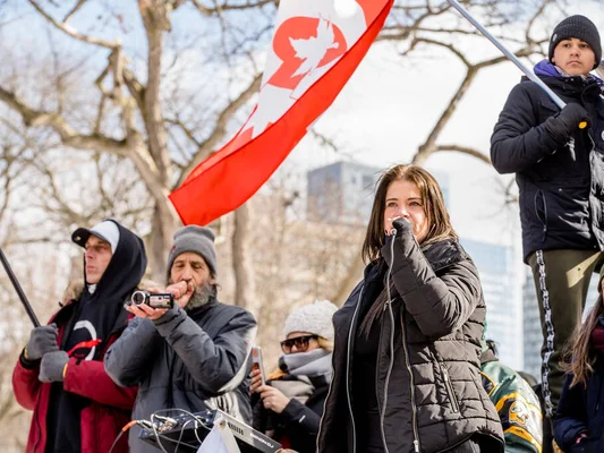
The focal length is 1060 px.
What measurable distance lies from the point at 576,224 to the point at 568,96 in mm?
724

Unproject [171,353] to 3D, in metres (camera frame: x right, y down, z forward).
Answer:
(-0.65, 0.63, 5.28)

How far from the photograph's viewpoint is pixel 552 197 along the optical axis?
207 inches

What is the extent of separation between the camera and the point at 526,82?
558 centimetres

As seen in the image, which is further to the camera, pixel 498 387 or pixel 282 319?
pixel 282 319

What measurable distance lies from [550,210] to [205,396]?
1929 millimetres

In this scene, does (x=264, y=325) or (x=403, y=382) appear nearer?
(x=403, y=382)

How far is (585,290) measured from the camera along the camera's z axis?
5304 millimetres

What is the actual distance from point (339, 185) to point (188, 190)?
17634 millimetres

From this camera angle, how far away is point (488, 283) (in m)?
25.8

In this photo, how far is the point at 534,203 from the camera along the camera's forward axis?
209 inches

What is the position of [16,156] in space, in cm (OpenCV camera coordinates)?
(-575, -140, 2146)

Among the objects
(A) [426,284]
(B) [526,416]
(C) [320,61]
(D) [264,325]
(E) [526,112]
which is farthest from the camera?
(D) [264,325]

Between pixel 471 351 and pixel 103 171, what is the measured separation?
18.3m

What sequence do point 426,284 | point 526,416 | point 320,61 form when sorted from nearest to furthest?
1. point 426,284
2. point 526,416
3. point 320,61

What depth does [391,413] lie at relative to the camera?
12.3ft

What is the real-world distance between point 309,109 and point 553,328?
211 centimetres

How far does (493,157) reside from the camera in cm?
535

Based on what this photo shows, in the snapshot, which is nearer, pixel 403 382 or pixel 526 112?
pixel 403 382

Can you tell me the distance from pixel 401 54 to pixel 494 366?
11914mm

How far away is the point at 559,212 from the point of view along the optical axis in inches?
206

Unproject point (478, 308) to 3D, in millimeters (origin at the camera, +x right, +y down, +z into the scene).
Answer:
(673, 313, 4043)

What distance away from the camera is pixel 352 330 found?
3.98 metres
